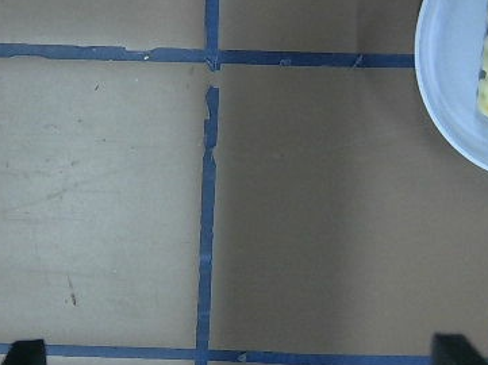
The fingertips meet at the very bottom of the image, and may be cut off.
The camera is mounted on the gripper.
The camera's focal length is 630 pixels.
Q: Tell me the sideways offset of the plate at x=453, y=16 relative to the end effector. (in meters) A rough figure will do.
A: 0.17 m right
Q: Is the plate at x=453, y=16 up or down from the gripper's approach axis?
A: up
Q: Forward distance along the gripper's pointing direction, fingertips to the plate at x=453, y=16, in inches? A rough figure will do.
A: 11 in
